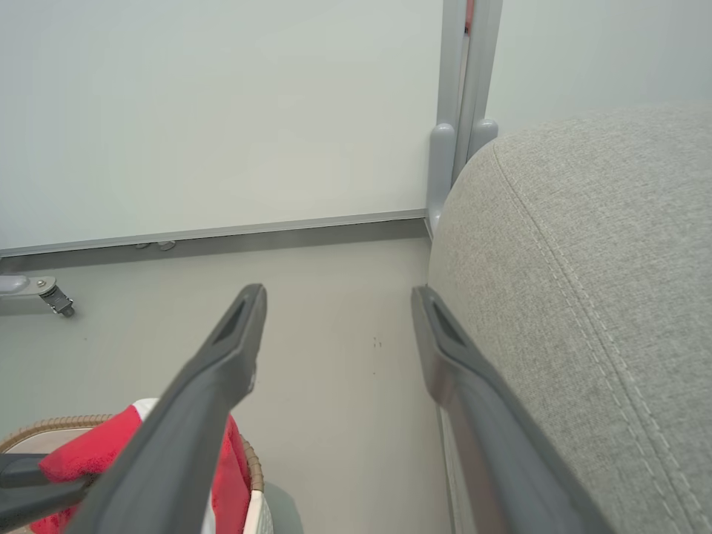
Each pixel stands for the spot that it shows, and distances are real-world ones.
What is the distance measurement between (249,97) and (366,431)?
51.4 centimetres

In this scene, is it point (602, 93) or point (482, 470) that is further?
point (602, 93)

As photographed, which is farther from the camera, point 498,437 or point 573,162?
point 573,162

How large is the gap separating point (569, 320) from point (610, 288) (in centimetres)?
2.4

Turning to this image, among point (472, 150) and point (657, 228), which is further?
point (472, 150)

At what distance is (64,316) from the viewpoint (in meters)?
0.650

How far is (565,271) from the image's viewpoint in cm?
20.4

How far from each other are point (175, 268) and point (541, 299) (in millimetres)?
718

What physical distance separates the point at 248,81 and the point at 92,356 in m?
0.527

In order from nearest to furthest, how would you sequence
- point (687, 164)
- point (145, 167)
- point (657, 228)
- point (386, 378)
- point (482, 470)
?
point (482, 470) < point (657, 228) < point (687, 164) < point (386, 378) < point (145, 167)

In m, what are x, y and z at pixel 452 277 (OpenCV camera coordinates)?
(0.080, 0.009, 0.311)

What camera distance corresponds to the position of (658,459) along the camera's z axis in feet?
0.441

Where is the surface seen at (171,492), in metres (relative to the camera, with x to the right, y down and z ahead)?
(-0.029, 0.035, 0.054)

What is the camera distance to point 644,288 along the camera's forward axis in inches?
6.91

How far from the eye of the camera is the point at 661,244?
187mm

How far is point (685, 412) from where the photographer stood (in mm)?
138

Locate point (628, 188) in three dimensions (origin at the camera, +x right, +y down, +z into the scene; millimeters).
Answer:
(159, -46, 222)

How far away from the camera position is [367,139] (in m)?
0.606

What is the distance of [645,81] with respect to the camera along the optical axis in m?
0.566

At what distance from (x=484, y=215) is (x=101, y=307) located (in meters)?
0.720

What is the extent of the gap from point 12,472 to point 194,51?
0.538 m

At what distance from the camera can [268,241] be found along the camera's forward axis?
2.574ft

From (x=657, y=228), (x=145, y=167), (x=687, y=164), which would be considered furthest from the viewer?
(x=145, y=167)
